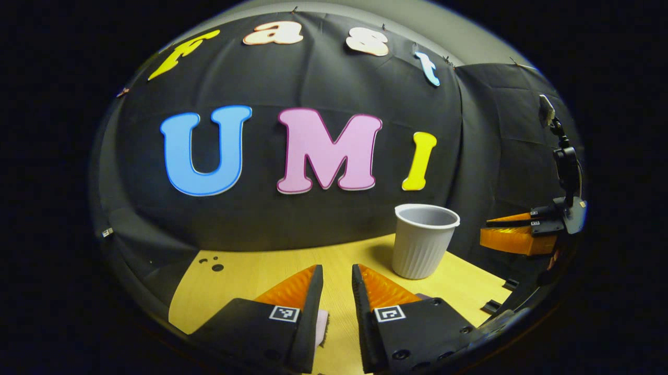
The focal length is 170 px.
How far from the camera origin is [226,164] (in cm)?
37.3

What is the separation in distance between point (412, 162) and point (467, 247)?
0.65 meters

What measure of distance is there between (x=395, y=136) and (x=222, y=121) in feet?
1.85

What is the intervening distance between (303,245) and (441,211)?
0.52m

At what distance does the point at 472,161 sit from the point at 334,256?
2.944 ft

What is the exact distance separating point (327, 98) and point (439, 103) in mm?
565

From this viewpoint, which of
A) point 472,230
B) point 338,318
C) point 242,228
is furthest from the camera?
point 472,230

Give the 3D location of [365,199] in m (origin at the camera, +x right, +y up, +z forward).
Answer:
(0.116, -0.030, 0.612)

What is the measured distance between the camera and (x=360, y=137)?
508 millimetres

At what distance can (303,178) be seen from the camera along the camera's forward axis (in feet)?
1.59

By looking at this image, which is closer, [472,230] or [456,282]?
[456,282]

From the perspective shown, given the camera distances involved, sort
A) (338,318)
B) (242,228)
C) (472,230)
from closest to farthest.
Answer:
(338,318) → (242,228) → (472,230)

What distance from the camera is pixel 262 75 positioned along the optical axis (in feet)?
1.05

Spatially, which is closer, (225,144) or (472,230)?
(225,144)

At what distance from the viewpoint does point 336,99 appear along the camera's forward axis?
430 millimetres

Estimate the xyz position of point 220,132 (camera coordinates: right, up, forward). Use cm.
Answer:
(-29.3, 17.7, 33.2)

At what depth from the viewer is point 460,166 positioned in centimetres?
73.9

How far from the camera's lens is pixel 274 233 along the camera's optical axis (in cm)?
52.2

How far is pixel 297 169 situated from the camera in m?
0.47

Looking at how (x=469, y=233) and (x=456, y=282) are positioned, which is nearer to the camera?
(x=456, y=282)

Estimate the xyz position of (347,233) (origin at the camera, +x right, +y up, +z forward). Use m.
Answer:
(0.053, -0.183, 0.638)

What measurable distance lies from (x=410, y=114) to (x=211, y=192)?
2.476 feet

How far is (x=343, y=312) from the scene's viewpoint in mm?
343
